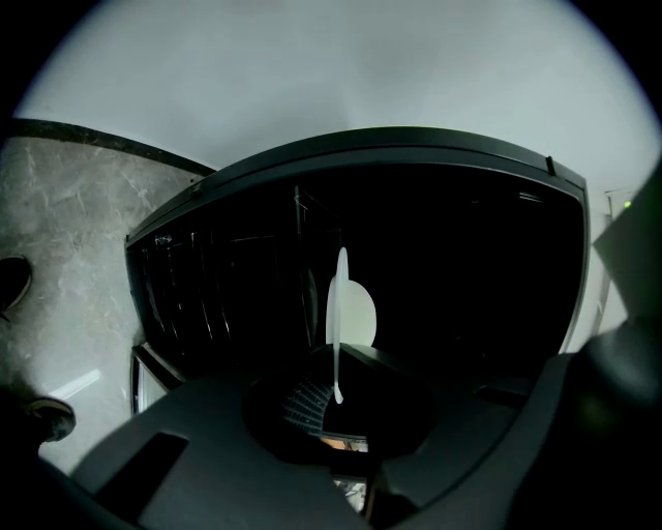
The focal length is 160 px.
Q1. Are the camera and point (x=258, y=168) less than 0.086m apart? Write 1 for yes and 0 for no.
A1. 0

Q2. How far is point (x=258, y=174) away from point (x=337, y=160)?
A2. About 0.073m.

Q3. the depth at point (x=337, y=160)?
A3. About 0.106m.

